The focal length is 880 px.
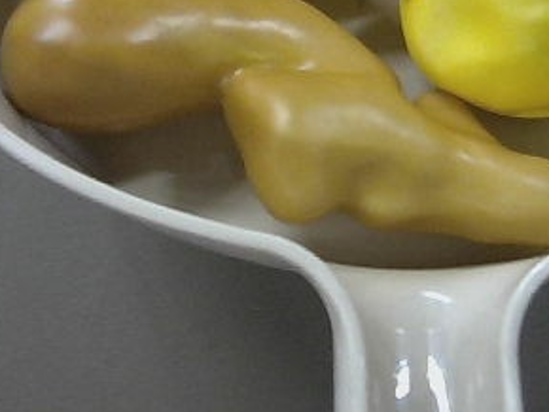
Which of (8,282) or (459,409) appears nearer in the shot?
(459,409)

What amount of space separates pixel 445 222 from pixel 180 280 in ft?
0.327

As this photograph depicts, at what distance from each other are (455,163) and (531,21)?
3.4cm

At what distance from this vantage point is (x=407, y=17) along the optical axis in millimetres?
198

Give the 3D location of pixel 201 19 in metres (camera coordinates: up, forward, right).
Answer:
(0.039, 0.187, -0.015)

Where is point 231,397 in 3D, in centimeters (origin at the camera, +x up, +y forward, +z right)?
(-5.4, 25.4, -1.2)

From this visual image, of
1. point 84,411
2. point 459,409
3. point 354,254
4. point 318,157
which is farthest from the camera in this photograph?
point 84,411

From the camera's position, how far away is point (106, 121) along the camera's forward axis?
7.54 inches

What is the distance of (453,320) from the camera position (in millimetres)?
140

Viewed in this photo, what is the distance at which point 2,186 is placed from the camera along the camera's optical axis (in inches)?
10.30

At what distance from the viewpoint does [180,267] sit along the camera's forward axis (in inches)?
10.29

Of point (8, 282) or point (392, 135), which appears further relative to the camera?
point (8, 282)

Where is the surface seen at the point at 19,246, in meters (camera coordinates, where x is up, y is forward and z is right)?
(-0.011, 0.258, -0.071)

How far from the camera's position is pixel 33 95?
0.187 meters

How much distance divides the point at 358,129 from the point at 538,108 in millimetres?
45

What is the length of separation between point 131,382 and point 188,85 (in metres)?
0.099

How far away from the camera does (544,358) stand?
0.880 ft

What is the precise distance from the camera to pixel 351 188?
182 mm

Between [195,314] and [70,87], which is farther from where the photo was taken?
[195,314]

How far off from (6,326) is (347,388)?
0.143 m

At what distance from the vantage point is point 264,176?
184 mm

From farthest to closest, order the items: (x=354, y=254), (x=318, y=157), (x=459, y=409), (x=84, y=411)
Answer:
(x=84, y=411), (x=354, y=254), (x=318, y=157), (x=459, y=409)
